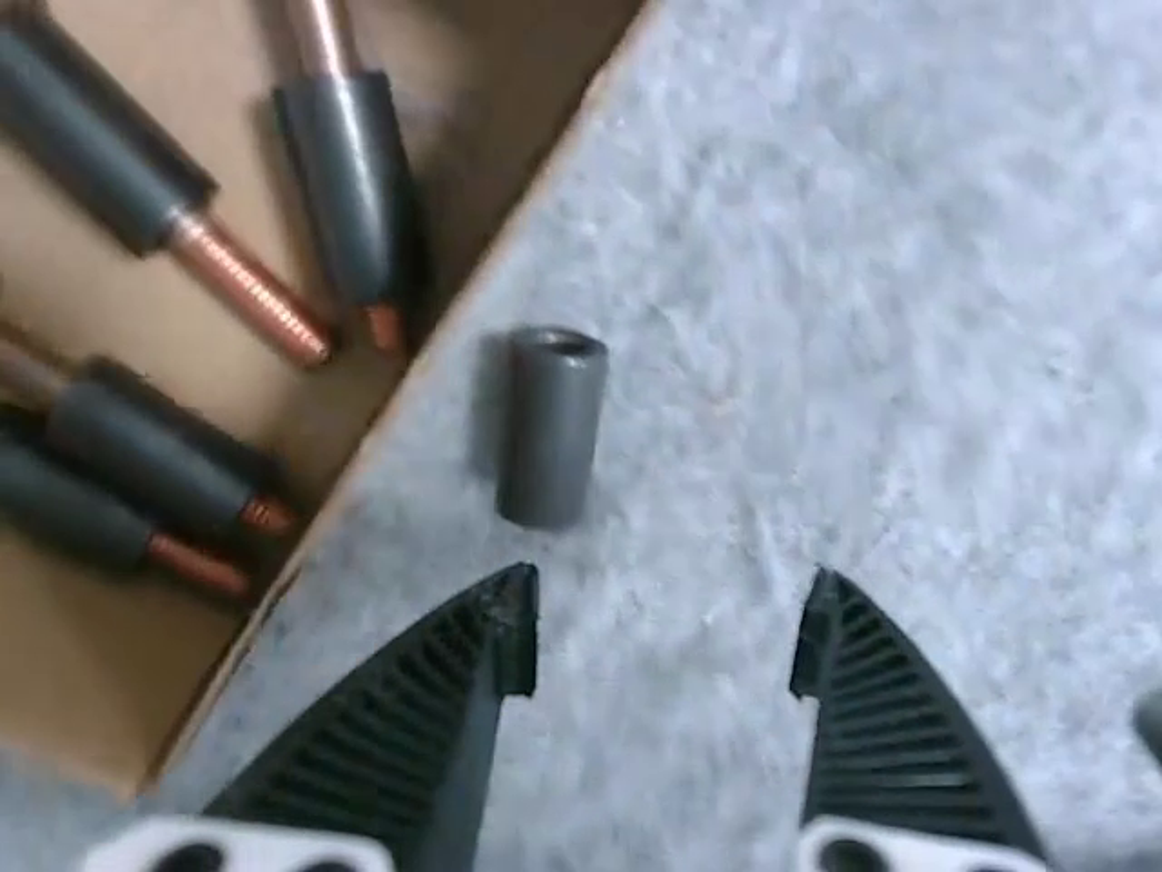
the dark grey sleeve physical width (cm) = 1.8
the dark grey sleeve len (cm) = 3.9
